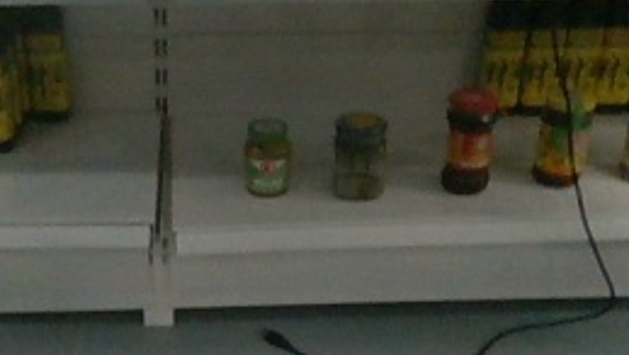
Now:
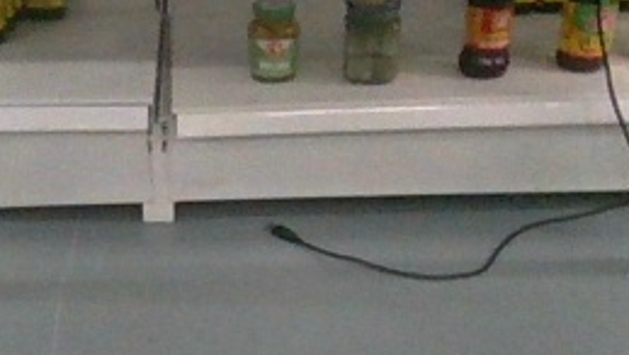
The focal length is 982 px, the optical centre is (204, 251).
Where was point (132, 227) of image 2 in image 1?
[134, 333]
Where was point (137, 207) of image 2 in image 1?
[138, 313]
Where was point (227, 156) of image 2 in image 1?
[223, 269]
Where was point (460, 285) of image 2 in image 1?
out of view
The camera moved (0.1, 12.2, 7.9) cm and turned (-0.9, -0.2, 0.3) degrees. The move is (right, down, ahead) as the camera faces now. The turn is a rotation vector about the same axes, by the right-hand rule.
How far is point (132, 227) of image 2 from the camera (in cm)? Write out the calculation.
In image 1: (134, 333)
Lens distortion: small
Without the rotation = (134, 333) rotated by (0.9, 0.2, -0.3) degrees = (138, 318)
Shift in y = 318 − 227 = 91 px
Pixels from centre = 318 − 251 = 67 px
Depth = (focal length × move down − pixels from centre × move ahead) ÷ shift = (982 × 12.2 − 67 × 7.9) ÷ 91 = (11980.4 − 529.3) ÷ 91 = 11451.1 ÷ 91 = 125.8 cm
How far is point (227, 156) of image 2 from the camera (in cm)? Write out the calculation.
In image 1: (223, 269)
Lens distortion: small
Without the rotation = (223, 269) rotated by (0.9, 0.2, -0.3) degrees = (226, 253)
Shift in y = 253 − 156 = 97 px
Pixels from centre = 253 − 251 = 2 px
Depth = (focal length × move down − pixels from centre × move ahead) ÷ shift = (982 × 12.2 − 2 × 7.9) ÷ 97 = (11980.4 − 15.8) ÷ 97 = 11964.6 ÷ 97 = 123.3 cm
